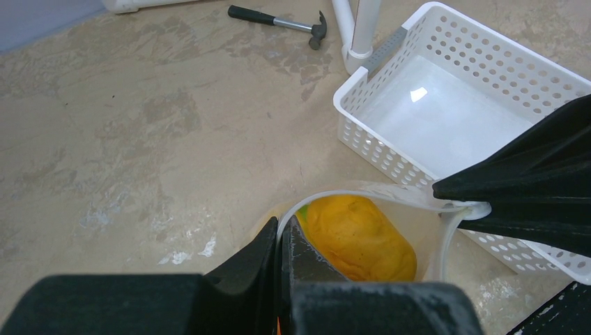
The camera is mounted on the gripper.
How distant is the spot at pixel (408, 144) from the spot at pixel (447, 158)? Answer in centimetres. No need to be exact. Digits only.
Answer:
5
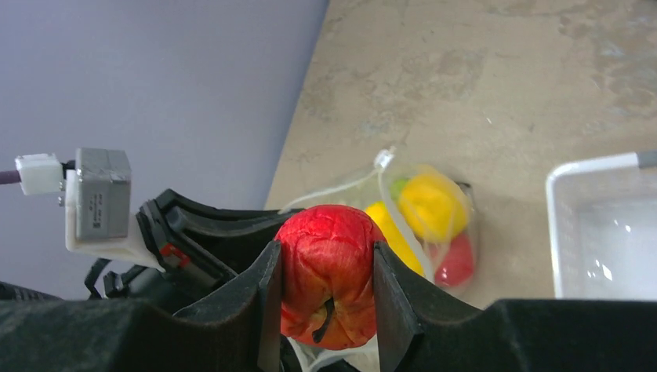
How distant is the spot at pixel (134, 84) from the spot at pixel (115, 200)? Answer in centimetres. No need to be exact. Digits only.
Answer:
47
